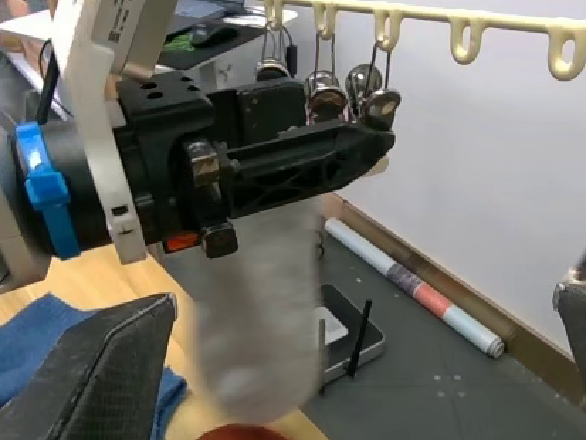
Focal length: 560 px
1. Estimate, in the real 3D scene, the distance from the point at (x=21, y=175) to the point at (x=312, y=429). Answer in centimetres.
About 24.0 centimetres.
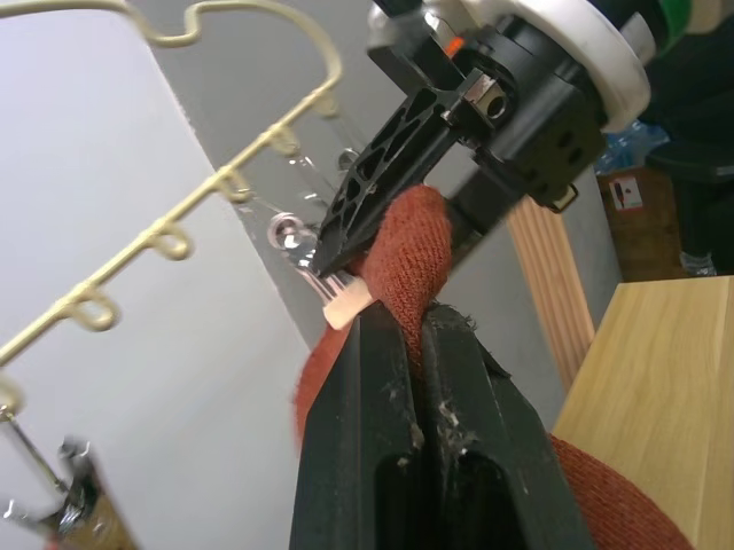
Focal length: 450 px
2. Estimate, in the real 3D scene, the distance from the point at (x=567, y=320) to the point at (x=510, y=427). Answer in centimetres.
About 39.5 centimetres.
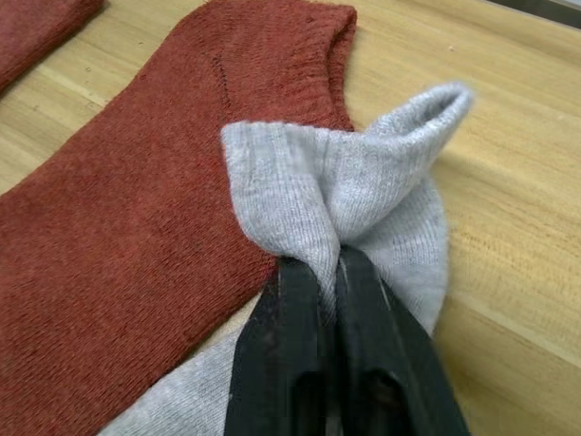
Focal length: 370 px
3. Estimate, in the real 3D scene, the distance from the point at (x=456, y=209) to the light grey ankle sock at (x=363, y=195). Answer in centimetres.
About 5.3 centimetres.
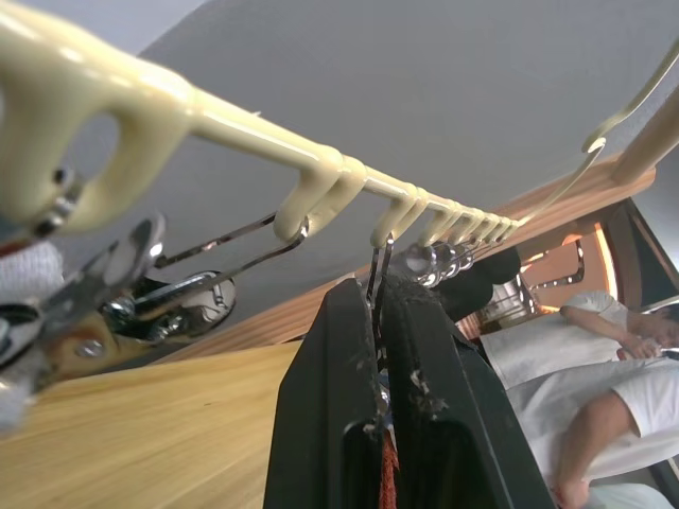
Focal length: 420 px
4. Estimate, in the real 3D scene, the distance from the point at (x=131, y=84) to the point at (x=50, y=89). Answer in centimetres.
About 1.0 centimetres.
